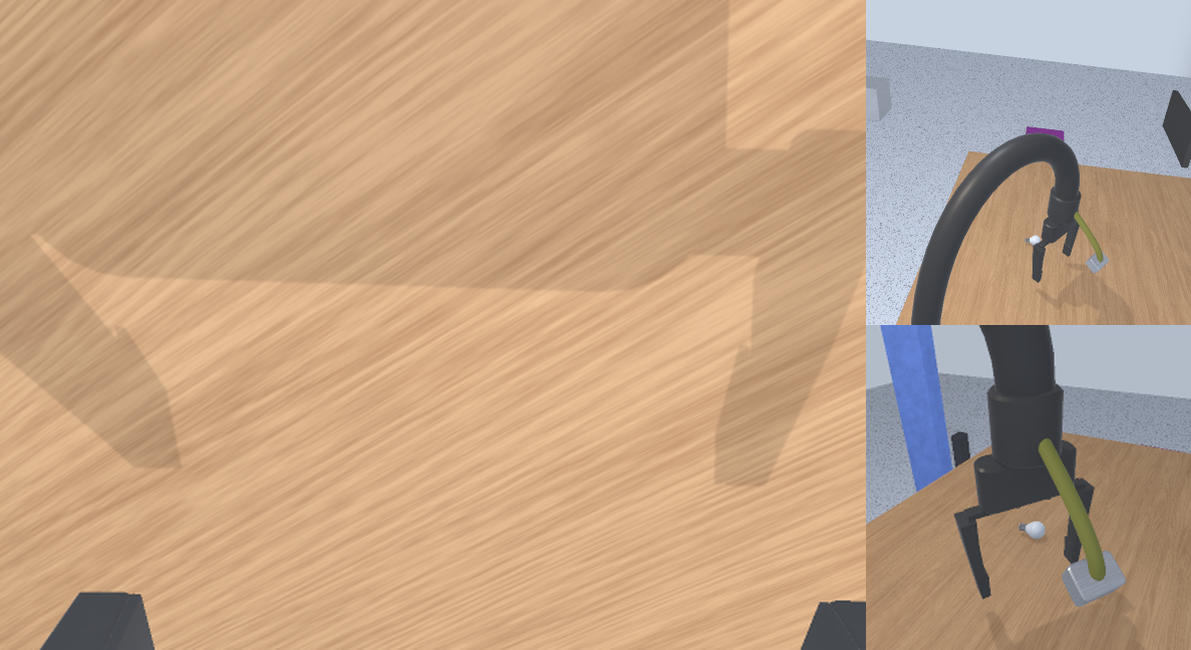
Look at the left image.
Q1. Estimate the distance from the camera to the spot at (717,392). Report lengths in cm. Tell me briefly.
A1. Its depth is about 13.2 centimeters.

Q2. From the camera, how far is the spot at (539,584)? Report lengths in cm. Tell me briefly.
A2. I'd estimate 15.8 centimeters.

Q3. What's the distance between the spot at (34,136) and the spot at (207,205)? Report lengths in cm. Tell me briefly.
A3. About 2.8 centimeters.

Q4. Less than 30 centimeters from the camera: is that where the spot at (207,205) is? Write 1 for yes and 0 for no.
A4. 1

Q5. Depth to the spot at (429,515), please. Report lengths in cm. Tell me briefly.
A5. Its depth is about 14.8 centimeters.

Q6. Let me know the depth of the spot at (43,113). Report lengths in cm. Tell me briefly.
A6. About 10.8 centimeters.

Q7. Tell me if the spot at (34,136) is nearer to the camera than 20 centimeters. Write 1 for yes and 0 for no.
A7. 1

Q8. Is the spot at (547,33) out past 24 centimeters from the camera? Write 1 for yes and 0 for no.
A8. 0

